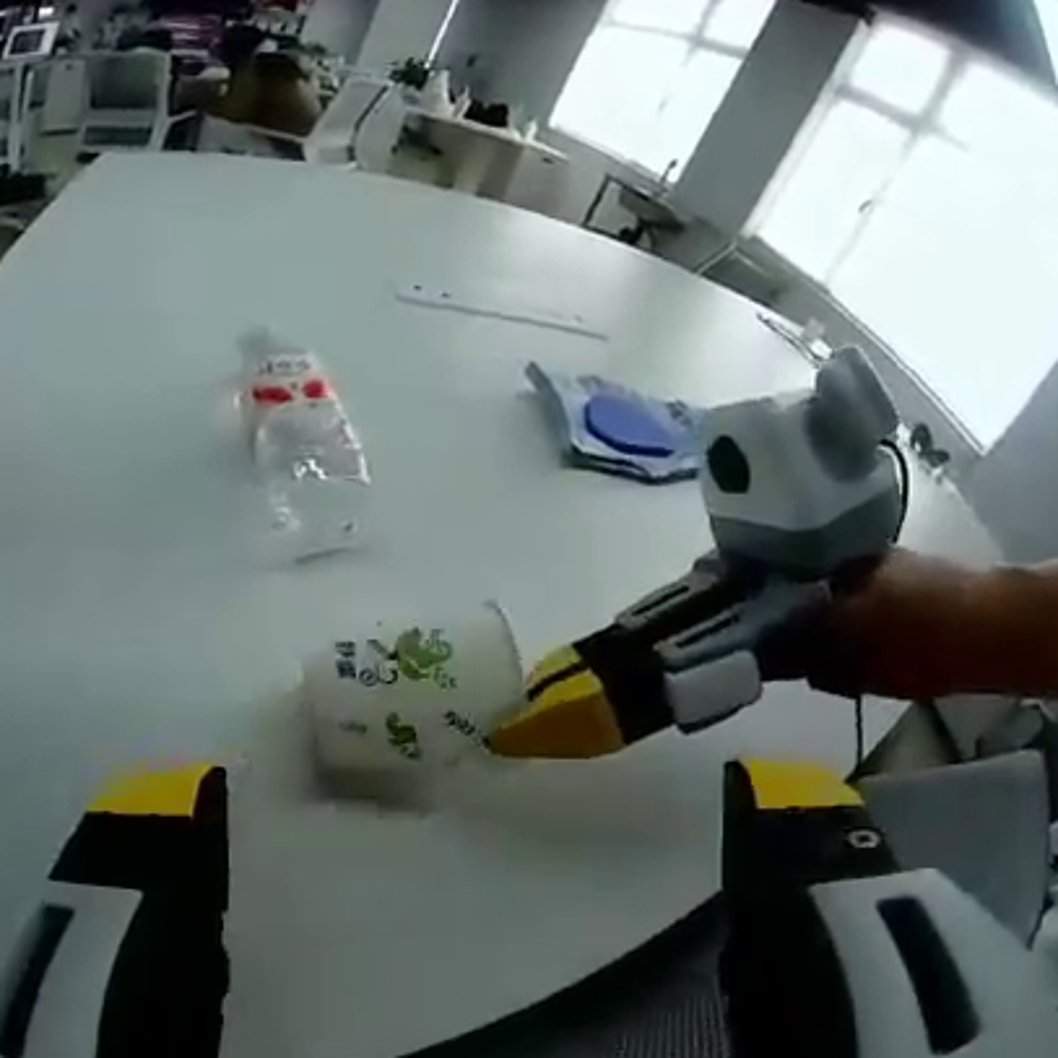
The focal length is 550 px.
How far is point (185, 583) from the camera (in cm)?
24.6
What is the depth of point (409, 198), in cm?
84.9
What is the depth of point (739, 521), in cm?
19.5
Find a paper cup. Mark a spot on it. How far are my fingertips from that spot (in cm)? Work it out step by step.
Where the fingertips would meet: pixel (464, 739), depth ≈ 12.4 cm
Paper cup: pixel (404, 697), depth ≈ 19.1 cm
Forward = object depth - fingertip depth = 19.1 - 12.4 = 6.7 cm
Right of the fingertips ≈ -2.3 cm
Down from the fingertips ≈ 1.1 cm
Total distance = √(forward² + right² + down²) = √(6.7² + (-2.3)² + 1.1²) = 7.2 cm
